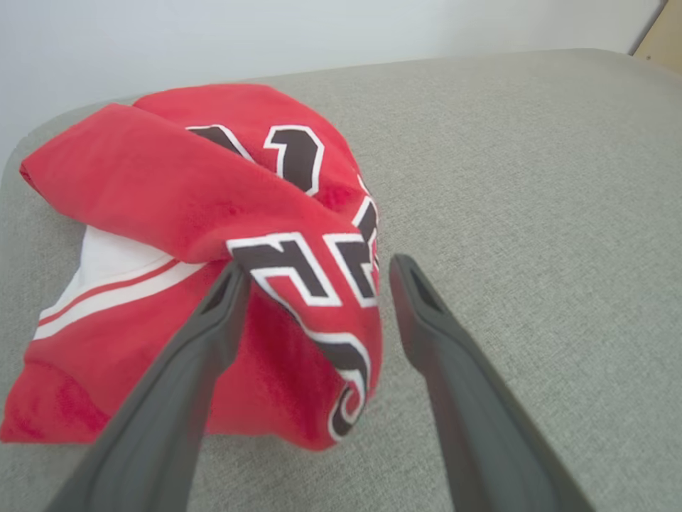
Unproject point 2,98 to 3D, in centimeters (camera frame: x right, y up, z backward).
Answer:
(-46.2, 21.9, -43.6)

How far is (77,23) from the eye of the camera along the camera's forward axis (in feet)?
1.42

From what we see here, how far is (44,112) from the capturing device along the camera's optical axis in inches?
18.64

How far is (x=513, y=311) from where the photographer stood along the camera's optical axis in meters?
0.18

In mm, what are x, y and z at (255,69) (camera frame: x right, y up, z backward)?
(-142, 309, -593)

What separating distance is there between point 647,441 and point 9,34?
69.6 centimetres

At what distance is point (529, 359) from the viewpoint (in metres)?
0.17

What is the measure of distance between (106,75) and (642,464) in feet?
2.20

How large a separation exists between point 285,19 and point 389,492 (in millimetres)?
641

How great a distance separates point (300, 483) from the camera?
12.4 centimetres

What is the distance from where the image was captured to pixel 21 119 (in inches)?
18.29

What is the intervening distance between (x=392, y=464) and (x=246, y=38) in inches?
24.35

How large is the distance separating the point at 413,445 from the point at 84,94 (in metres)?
0.62

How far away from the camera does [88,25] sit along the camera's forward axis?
440 millimetres

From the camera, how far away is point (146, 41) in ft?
1.60

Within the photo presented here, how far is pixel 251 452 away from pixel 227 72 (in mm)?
600

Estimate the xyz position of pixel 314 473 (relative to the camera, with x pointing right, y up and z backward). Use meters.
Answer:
(-0.010, -0.082, -0.126)

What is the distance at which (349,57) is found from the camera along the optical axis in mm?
655
